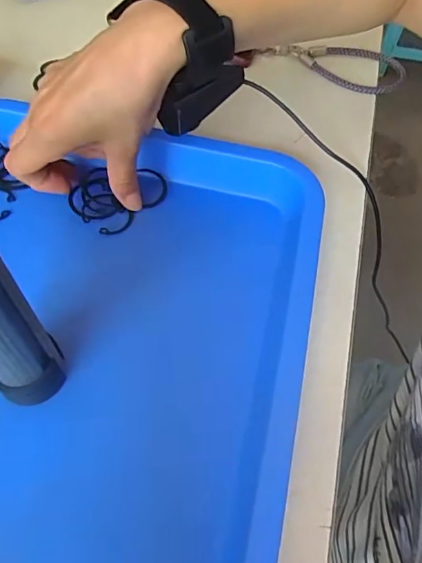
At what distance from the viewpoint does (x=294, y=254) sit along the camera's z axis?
0.32m

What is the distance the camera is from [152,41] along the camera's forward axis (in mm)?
267

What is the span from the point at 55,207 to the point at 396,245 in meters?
1.24

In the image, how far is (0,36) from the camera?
18.66 inches

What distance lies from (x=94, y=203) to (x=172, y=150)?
0.234ft

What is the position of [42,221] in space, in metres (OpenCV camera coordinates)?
(-0.120, -0.046, 0.345)

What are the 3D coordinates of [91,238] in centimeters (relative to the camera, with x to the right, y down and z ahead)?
(-8.3, -3.4, 33.7)

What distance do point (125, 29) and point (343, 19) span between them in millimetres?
161

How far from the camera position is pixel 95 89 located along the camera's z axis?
0.27 metres

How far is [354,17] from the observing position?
0.32 meters

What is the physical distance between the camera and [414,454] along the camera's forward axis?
27.3cm

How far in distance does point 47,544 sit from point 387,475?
20.0cm

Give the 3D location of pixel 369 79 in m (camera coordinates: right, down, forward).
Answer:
(0.174, -0.221, 0.469)

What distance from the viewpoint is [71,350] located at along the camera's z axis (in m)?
0.30

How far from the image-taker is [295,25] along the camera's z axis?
309 millimetres

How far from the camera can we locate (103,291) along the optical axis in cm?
32.1
